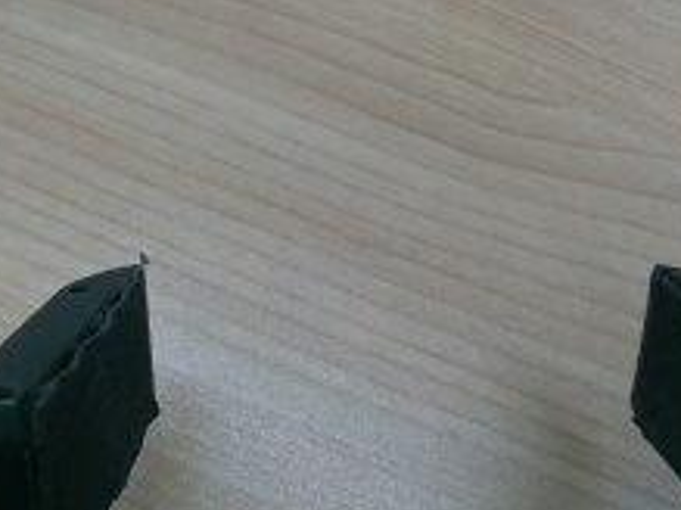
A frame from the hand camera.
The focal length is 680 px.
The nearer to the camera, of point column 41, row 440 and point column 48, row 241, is point column 41, row 440.
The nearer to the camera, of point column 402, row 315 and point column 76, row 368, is point column 76, row 368.
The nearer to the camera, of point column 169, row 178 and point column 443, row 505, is point column 443, row 505.
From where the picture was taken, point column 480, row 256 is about 5.0 in away.
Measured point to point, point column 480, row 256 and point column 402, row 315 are 0.8 in apart.
